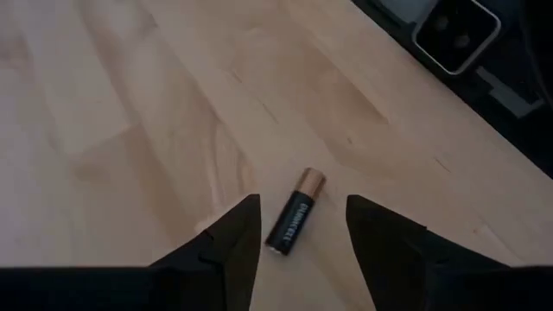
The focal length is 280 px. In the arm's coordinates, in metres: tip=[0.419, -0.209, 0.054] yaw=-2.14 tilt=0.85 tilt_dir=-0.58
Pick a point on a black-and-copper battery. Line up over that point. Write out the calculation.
Black-and-copper battery: at (294, 221)
Where the gripper would land: (296, 234)
Offset right in the picture ~ -0.002 m
Offset up in the picture ~ 0.006 m
Picture right, in the arm's axes = (cos(yaw), sin(yaw)) = (cos(-2.14), sin(-2.14)) = (-0.539, -0.842)
Picture up, in the arm's axes = (-sin(yaw), cos(yaw)) = (0.842, -0.539)
Move = offset right * picture right + offset up * picture up = -0.002 * (-0.539, -0.842) + 0.006 * (0.842, -0.539) = (0.006, -0.002) m
Target = tip + move = (0.419, -0.209) + (0.006, -0.002) = (0.425, -0.211) m
Length of the move = sqrt(0.006**2 + (-0.002)**2) = 0.006 m
Lined up to begin with (within 0.02 m)? 0.006 < 0.02, so yes
